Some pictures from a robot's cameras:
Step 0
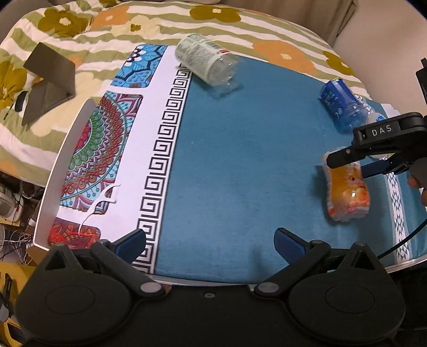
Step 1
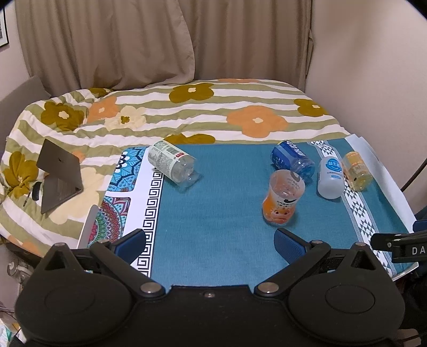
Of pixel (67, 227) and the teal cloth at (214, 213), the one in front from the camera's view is the teal cloth at (214, 213).
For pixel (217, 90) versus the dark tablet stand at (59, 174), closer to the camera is the dark tablet stand at (59, 174).
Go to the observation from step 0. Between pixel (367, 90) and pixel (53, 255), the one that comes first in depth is pixel (53, 255).
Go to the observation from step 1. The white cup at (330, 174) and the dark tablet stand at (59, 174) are 82.2 cm apart.
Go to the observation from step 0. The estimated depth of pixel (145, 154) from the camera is 23.1 cm.
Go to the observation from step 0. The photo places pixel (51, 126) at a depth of 43.2 cm.
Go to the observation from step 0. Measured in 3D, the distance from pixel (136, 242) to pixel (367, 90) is 134.6 cm.
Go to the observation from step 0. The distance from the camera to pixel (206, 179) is 23.0 cm.
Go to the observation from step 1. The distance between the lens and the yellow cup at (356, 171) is 35.8 cm.
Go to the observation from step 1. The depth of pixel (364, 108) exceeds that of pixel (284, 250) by 66.2 cm.
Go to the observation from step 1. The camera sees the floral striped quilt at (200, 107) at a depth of 98.8 cm.
